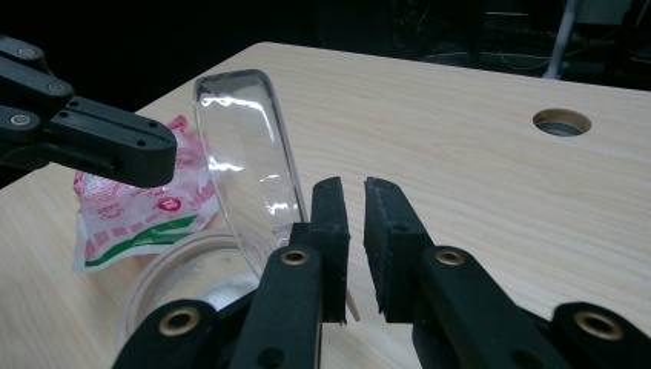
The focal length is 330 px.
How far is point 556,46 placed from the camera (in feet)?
4.446

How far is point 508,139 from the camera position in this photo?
330 mm

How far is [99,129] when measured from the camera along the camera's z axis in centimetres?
11.7

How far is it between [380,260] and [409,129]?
30.9 centimetres

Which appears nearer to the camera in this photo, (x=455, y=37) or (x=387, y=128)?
(x=387, y=128)

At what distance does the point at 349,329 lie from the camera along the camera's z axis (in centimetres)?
22.3

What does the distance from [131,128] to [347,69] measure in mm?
424

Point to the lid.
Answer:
[246,162]

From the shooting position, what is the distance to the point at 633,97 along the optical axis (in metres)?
0.343

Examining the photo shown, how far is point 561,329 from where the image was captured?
0.183 feet

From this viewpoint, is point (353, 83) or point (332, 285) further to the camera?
point (353, 83)

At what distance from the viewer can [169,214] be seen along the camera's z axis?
28.7cm

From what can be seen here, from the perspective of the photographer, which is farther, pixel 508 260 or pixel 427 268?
pixel 508 260

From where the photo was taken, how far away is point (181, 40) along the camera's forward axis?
1.066 meters

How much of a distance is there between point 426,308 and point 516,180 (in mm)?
263

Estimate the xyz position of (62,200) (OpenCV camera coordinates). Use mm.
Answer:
(-311, 20, 391)

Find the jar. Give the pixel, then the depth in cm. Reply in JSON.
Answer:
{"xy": [191, 280], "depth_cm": 18.2}

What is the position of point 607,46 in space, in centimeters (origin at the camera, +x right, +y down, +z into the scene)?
(122.5, -59.5, 144.0)

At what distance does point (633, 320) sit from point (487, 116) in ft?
0.747
